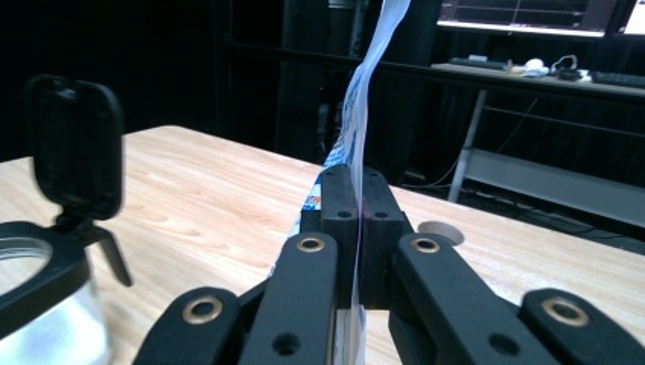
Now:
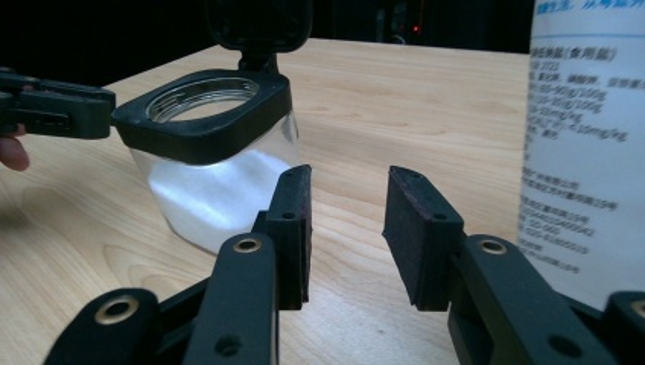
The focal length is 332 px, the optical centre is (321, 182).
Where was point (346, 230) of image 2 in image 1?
out of view
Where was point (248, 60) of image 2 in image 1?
[70, 214]
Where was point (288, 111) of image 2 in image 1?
[77, 289]
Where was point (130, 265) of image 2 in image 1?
out of view
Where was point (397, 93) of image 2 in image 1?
[276, 223]
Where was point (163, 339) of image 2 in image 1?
on the gripper
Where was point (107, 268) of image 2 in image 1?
out of view
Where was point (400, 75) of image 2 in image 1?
[289, 199]
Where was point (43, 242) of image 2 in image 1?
out of view
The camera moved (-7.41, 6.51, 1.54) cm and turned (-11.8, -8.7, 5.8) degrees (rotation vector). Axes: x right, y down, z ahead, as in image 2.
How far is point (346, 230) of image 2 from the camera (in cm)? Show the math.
Match in image 1: out of view, so can't triangulate
Depth by eye ≈ 19.6 cm
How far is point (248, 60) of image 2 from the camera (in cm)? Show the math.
Match in image 1: (70, 214)
Lens distortion: small
Without the rotation = (70, 214) rotated by (11.8, 8.7, -5.8) degrees = (143, 166)
Disparity in y = 166 - 60 = 106 px
Pixels from centre = 166 - 182 = -16 px
Depth = (focal length × move down - pixels from centre × move ahead) / disparity = (332 × 6.51 - (-16) × 1.54) / 106 = (2161.32 - (-24.64)) / 106 = 2185.96 / 106 = 20.6 cm
